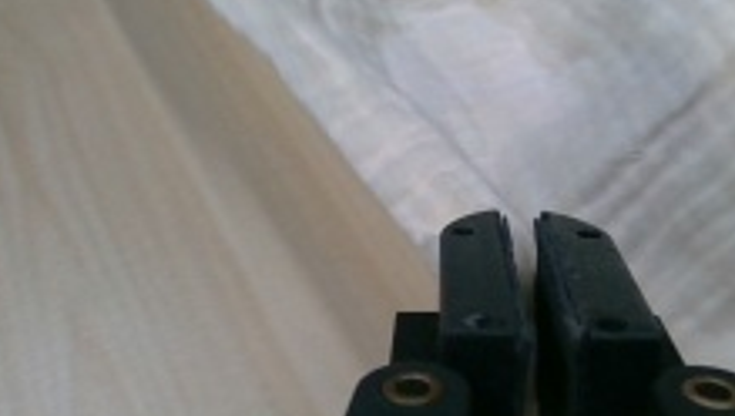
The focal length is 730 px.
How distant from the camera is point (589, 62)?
170 millimetres

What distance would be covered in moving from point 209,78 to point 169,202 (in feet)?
0.144

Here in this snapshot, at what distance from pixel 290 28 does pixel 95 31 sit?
0.265 ft

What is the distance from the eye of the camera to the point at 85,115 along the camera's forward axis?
0.715ft

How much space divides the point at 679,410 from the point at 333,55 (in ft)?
0.445

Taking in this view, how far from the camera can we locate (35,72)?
233 mm

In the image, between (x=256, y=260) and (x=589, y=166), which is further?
(x=256, y=260)

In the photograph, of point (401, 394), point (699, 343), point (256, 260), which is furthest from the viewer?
point (256, 260)

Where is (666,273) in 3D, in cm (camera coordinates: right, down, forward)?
(5.7, 1.3, 13.5)

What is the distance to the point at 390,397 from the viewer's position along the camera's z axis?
68mm

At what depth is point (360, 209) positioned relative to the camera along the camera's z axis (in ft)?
0.594

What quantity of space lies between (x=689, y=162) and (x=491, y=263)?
0.236ft

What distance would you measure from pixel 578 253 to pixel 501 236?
0.011 m

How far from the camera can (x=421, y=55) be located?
19.3cm

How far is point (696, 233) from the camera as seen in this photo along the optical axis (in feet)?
0.437

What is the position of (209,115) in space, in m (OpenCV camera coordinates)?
(-0.043, -0.026, 0.209)

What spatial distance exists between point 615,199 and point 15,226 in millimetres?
151

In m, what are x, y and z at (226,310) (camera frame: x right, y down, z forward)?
(-0.032, 0.024, 0.171)

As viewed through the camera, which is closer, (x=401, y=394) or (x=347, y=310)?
(x=401, y=394)

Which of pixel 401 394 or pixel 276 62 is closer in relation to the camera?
pixel 401 394

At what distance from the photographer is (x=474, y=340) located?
73 millimetres

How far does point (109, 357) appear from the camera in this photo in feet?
0.559

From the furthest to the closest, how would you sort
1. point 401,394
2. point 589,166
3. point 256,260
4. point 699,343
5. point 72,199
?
point 72,199
point 256,260
point 589,166
point 699,343
point 401,394
